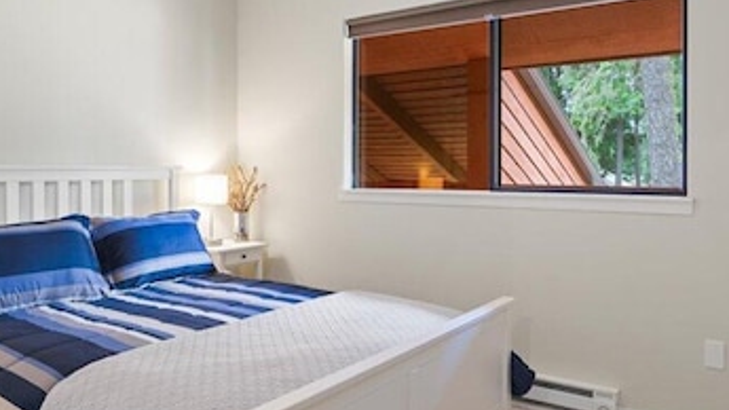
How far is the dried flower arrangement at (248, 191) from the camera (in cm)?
419.1
